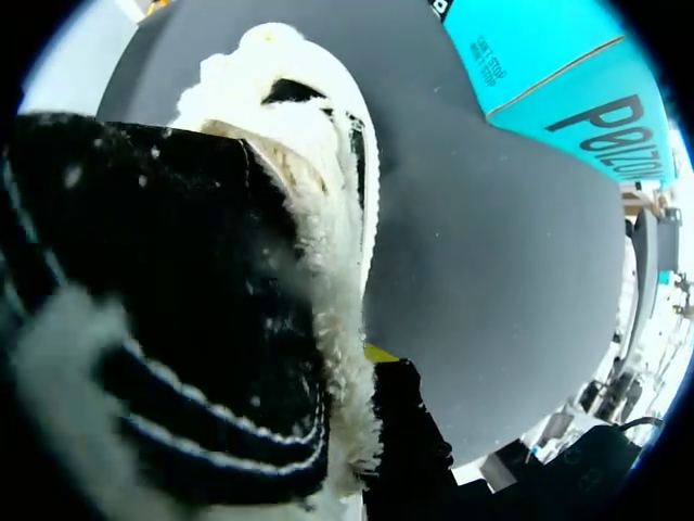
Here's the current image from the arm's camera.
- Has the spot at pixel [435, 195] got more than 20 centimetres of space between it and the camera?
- nope
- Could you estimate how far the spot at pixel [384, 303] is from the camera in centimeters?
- Somewhere near 14 centimetres.
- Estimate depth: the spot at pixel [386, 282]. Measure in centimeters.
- Its depth is about 14 centimetres.
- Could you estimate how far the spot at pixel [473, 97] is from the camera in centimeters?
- Roughly 13 centimetres from the viewpoint.
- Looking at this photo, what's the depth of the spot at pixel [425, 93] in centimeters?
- It's 13 centimetres away.
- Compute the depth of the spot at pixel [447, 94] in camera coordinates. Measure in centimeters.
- Approximately 13 centimetres.
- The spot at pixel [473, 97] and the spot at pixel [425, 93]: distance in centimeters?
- It's about 5 centimetres.
